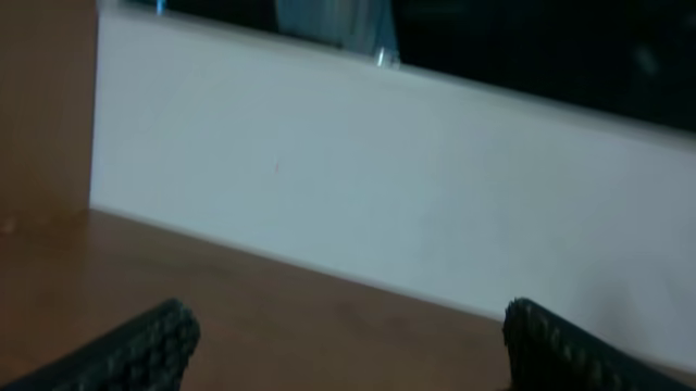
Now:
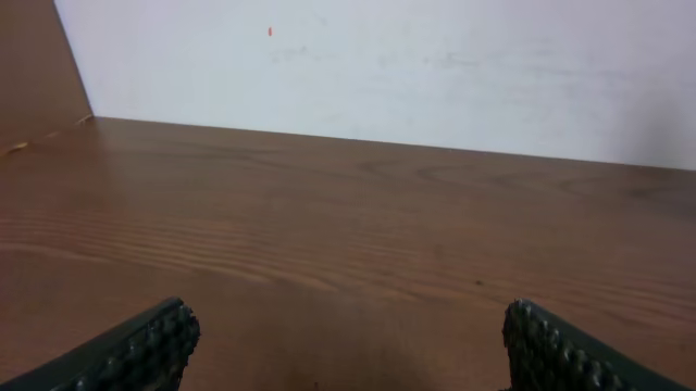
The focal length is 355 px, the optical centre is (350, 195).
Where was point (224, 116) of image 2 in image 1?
[215, 232]
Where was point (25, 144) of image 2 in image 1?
[12, 229]
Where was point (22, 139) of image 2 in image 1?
[12, 223]
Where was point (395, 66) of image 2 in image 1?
[380, 218]
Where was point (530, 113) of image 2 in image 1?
[496, 279]
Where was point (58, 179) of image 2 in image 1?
[34, 273]
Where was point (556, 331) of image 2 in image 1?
on the gripper
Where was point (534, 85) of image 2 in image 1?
[500, 255]
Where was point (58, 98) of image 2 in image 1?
[63, 189]
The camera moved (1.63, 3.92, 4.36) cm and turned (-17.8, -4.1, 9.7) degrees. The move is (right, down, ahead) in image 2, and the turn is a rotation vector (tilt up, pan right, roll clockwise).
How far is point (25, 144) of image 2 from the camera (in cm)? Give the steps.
In image 1: (12, 229)
Lens distortion: small
With the camera's turn undone = (12, 229) rotated by (17.8, 4.1, -9.7) degrees = (60, 171)
Shift in x = 60 - 25 = 35 px
Pixels from centre = 60 - 350 = -290 px
Depth = (focal length * move right - pixels from centre * move ahead) / shift = (355 * 1.63 - (-290) * 4.36) / 35 = (578.65 - (-1264.4)) / 35 = 1843.05 / 35 = 52.7 cm
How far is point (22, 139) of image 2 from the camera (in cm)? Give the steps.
In image 1: (12, 223)
Lens distortion: small
With the camera's turn undone = (12, 223) rotated by (17.8, 4.1, -9.7) degrees = (57, 165)
Shift in x = 57 - 22 = 35 px
Pixels from centre = 57 - 350 = -293 px
Depth = (focal length * move right - pixels from centre * move ahead) / shift = (355 * 1.63 - (-293) * 4.36) / 35 = (578.65 - (-1277.48)) / 35 = 1856.13 / 35 = 53.0 cm
